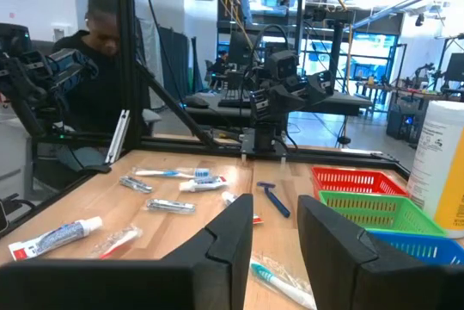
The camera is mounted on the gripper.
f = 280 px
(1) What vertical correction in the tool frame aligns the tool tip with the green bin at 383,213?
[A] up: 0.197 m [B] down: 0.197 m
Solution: B
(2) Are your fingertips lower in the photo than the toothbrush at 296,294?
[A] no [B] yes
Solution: A
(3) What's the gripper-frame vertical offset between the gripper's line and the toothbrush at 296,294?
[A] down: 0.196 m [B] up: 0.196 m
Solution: A
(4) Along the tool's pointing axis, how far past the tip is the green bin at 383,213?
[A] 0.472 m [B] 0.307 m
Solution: B
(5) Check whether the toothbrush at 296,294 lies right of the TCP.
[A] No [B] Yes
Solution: B
